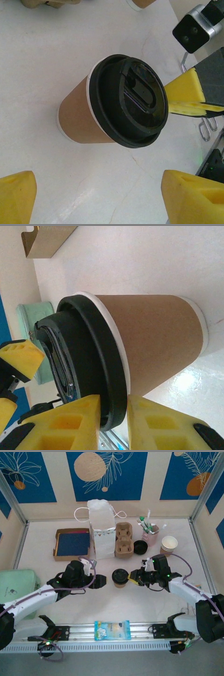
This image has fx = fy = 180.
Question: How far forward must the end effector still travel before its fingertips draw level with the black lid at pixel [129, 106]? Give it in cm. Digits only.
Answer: 7.0

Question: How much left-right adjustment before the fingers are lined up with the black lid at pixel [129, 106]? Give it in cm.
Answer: 2.6 right

